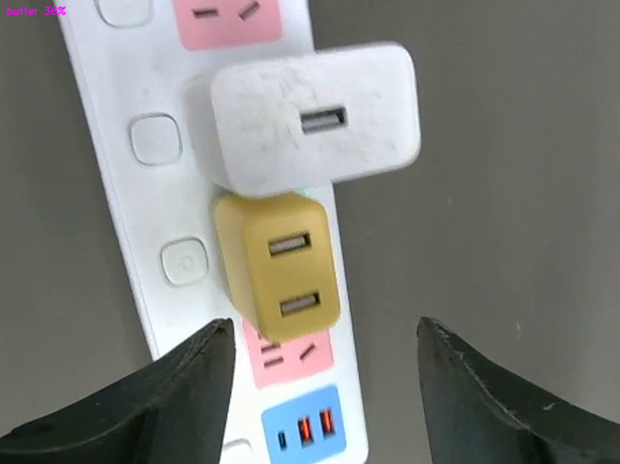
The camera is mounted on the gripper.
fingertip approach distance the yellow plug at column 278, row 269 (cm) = 1.4
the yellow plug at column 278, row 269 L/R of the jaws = left
